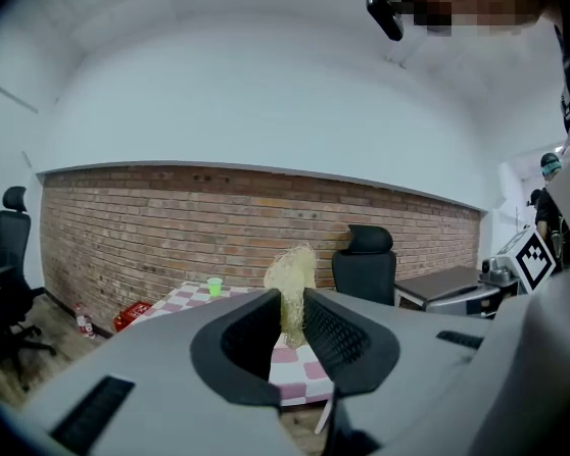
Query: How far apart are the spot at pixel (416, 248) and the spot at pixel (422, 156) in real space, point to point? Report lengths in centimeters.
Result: About 78.6 cm
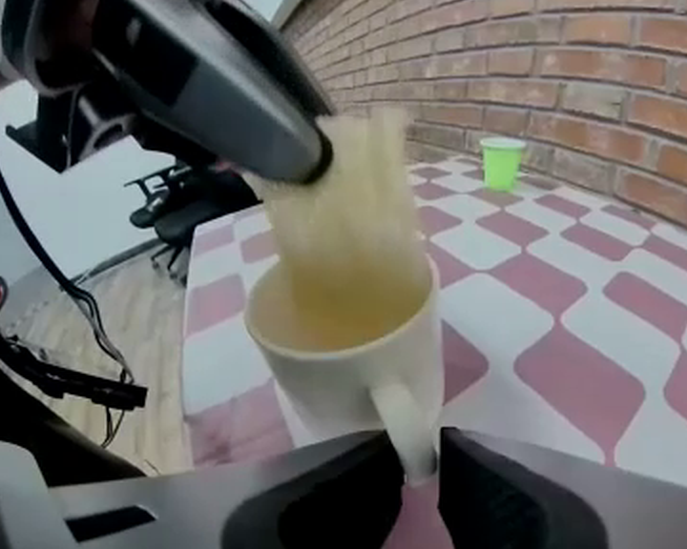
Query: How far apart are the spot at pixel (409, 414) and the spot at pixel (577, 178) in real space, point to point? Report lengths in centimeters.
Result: About 55.1 cm
